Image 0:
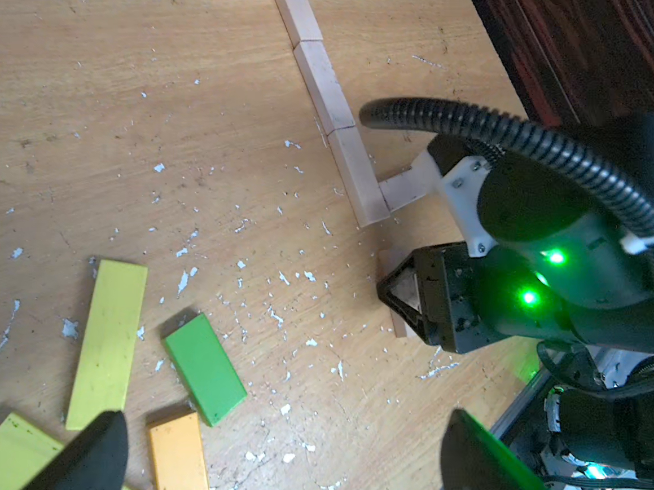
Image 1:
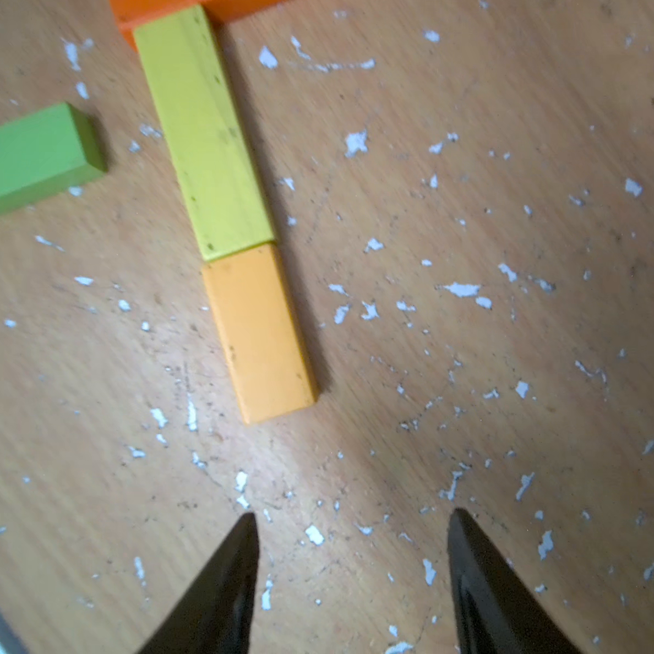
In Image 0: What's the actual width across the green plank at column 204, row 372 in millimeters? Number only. 32
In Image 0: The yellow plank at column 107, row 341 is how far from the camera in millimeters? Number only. 224
